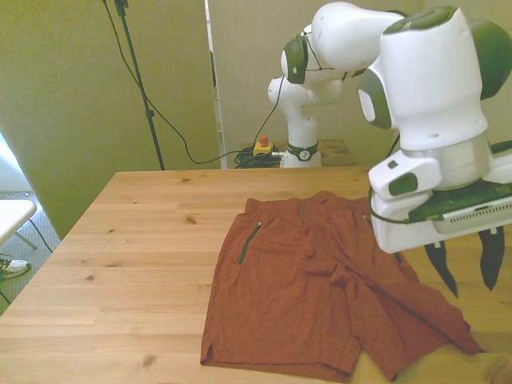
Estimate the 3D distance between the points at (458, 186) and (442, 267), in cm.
11.6
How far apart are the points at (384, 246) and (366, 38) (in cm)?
36.0
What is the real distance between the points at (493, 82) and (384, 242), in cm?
23.0
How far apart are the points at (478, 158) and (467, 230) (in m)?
0.097
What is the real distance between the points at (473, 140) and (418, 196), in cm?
7.7
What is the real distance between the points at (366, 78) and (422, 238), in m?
0.209
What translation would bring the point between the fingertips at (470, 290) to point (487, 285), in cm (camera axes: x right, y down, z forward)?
1.6, -1.0, -0.8
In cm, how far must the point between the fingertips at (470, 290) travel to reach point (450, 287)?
3.4
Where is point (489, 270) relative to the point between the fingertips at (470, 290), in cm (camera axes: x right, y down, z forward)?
0.6, -3.4, -2.5
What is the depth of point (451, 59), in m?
0.295
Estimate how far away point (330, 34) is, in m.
0.564
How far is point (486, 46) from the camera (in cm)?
36.5
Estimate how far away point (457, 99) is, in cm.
30.5
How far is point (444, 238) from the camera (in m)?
0.386
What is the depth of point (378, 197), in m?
0.378
